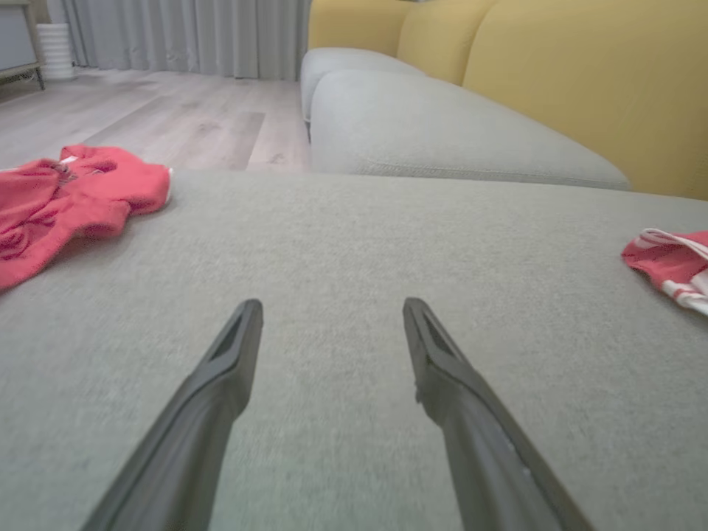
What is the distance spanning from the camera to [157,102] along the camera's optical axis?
219.3 centimetres

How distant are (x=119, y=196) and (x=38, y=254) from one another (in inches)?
2.83

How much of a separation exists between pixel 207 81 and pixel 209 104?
0.855 m

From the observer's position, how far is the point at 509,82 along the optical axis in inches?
48.34

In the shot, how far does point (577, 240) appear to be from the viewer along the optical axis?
1.018 feet

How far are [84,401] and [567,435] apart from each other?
0.216m

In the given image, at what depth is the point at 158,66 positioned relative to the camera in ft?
10.412

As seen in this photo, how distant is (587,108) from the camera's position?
885 mm

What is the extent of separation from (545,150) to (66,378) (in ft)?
2.565

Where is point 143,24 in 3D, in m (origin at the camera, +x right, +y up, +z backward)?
(-1.792, 2.061, -2.980)

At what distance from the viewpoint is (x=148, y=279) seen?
21.2 cm

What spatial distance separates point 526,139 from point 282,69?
318.3cm

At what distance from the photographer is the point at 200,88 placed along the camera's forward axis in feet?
8.811

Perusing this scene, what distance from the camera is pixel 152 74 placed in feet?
9.803

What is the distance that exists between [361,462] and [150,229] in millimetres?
220

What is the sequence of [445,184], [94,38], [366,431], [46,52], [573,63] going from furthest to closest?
1. [94,38]
2. [46,52]
3. [573,63]
4. [445,184]
5. [366,431]

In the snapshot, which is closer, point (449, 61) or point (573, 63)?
point (573, 63)

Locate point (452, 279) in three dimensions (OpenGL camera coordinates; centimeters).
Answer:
(6.5, -1.0, -24.4)

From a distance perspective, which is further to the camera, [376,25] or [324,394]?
[376,25]

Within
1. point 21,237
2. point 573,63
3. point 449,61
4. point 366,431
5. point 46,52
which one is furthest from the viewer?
point 46,52

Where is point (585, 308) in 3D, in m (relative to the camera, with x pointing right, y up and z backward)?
(0.147, -0.028, -0.235)

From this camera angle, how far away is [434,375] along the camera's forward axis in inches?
3.22
